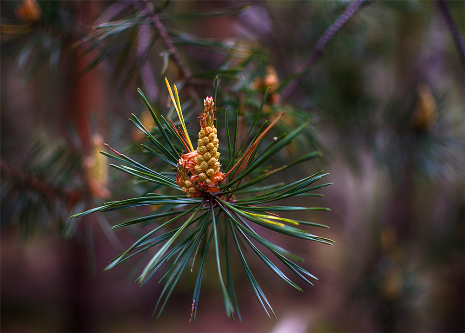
What's the depth of the yellow-tipped pine needle located at (178,111) in this frame? about 11.4 cm
